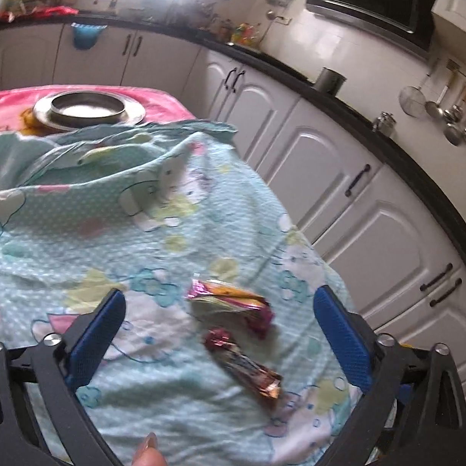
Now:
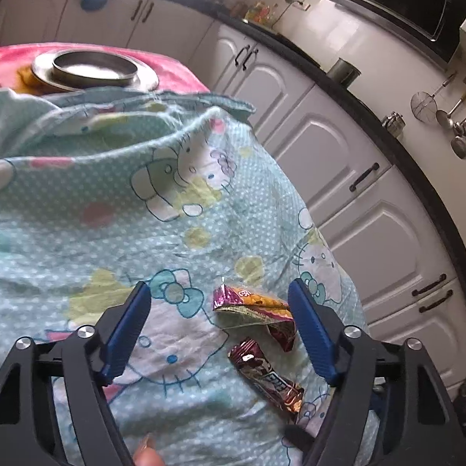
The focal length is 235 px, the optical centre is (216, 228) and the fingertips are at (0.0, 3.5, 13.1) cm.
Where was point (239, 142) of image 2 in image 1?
[218, 161]
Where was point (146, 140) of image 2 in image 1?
[131, 167]
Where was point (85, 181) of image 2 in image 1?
[81, 202]
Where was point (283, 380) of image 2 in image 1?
[256, 365]
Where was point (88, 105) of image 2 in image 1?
[82, 142]
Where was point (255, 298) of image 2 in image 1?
[223, 289]
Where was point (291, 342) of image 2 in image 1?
[264, 331]
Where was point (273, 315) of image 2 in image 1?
[240, 304]
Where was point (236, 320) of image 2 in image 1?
[206, 308]
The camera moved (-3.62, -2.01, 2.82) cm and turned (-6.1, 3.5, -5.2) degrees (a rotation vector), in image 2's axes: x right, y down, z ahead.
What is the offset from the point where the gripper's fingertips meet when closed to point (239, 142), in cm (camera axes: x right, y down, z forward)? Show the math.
Same point in image 1: (218, 161)
Lens distortion: small
With the camera's turn undone = (218, 161) rotated by (6.1, -3.5, 5.2) degrees = (211, 133)
Shift in x = 211 - 239 = -28 px
Pixels from centre = 211 - 216 = -5 px
Depth = (focal length * move right - pixels from centre * move ahead) / shift = (235 * (-3.62) - (-5) * 2.82) / (-28) = (-850.7 - (-14.1)) / (-28) = -836.6 / (-28) = 29.9 cm
Right of the camera ≈ 3.0 cm
Down from the camera ≈ -11.5 cm
Offset = (right, down, depth) - fingertips = (3.0, -11.5, 29.9) - (0.0, 3.5, 13.1) = (3.0, -15.0, 16.8) cm
Between the fingers? no
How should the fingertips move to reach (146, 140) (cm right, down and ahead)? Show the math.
Same point in image 1: (131, 167)
Lens distortion: noticeable, but triangulation still works here
With the camera's turn undone = (131, 167) rotated by (6.1, -3.5, 5.2) degrees = (118, 129)
Shift in x = 118 - 146 = -28 px
Pixels from centre = 118 - 216 = -98 px
Depth = (focal length * move right - pixels from centre * move ahead) / shift = (235 * (-3.62) - (-98) * 2.82) / (-28) = (-850.7 - (-276.36)) / (-28) = -574.34 / (-28) = 20.5 cm
Right of the camera ≈ -6.6 cm
Down from the camera ≈ -8.4 cm
Offset = (right, down, depth) - fingertips = (-6.6, -8.4, 20.5) - (0.0, 3.5, 13.1) = (-6.6, -11.9, 7.4) cm
Between the fingers? no
